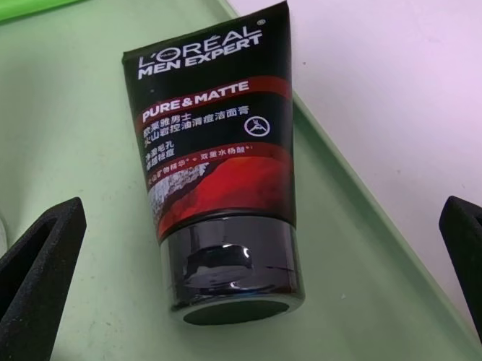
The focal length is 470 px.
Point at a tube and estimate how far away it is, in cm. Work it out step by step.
Location: (217, 157)
Endpoints: (147, 185), (293, 156)
Size in the image = √((293 - 147)² + (185 - 156)²) = 149 px
Real size ≈ 5.4 cm
Depth = focal length × real size / size in the image = 470 × 5.4 / 149 = 17.0 cm
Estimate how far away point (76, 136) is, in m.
0.208
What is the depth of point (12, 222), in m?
0.199
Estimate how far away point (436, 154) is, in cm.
20.7
